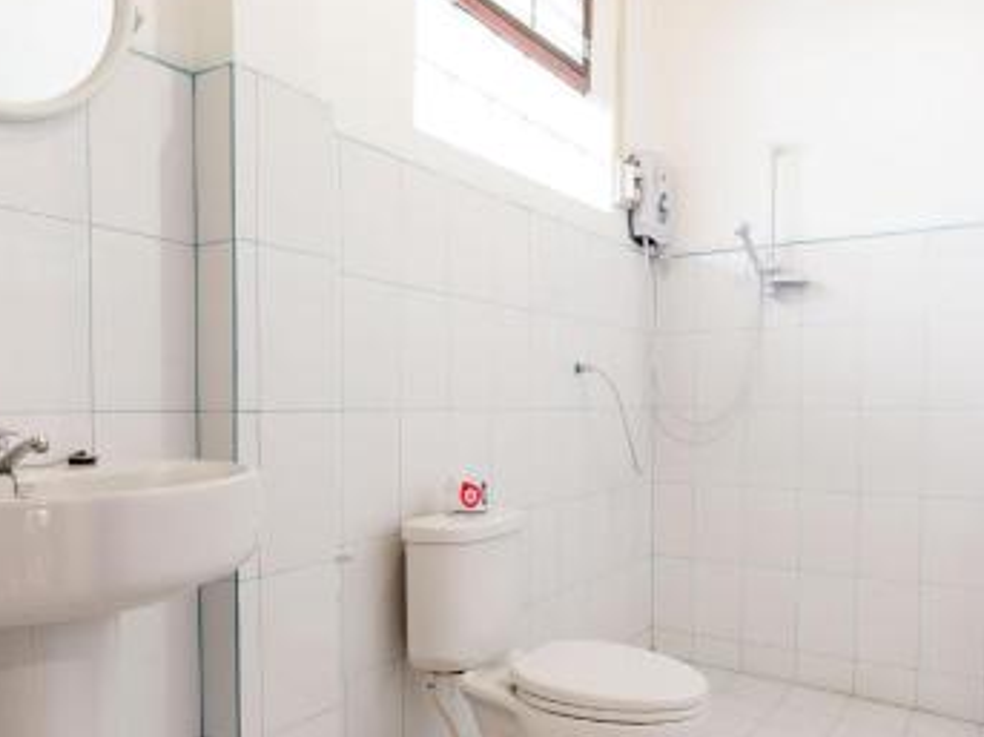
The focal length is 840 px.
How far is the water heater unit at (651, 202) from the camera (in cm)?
274.4
